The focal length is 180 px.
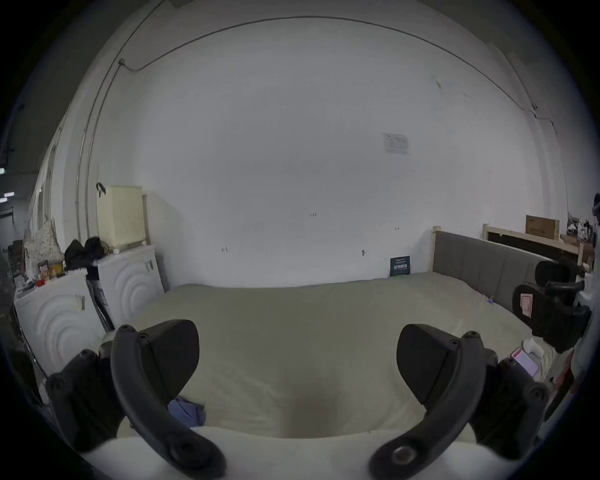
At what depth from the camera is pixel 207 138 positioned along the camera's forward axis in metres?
1.06

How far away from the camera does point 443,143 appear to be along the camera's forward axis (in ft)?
3.35

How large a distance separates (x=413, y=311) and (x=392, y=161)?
0.99 meters

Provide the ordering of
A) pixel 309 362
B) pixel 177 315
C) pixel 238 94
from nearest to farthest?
pixel 309 362 < pixel 177 315 < pixel 238 94

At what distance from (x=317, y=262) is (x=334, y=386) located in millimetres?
848

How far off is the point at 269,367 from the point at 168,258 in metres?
1.26

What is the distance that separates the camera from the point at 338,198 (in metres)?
1.12

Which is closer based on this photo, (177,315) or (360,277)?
(177,315)

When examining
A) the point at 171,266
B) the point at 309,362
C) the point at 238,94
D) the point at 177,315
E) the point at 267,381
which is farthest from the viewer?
the point at 171,266

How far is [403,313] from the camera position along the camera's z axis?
26.84 inches

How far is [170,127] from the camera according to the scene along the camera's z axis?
1.03 meters

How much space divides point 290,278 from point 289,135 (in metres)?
0.98

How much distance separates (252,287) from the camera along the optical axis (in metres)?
1.21

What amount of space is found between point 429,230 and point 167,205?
2.08 meters

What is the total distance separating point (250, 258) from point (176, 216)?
0.69 m

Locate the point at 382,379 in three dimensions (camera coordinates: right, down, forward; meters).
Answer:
(0.241, 0.407, 0.378)

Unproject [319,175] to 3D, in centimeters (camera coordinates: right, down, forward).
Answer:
(12.5, -42.4, 110.1)

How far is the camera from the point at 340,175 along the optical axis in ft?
3.60

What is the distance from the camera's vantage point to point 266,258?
3.902 feet

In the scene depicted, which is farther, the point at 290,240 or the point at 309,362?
the point at 290,240

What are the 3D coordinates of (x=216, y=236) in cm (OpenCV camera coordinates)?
(-59.7, -3.4, 117.3)

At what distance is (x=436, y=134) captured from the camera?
1.01 m
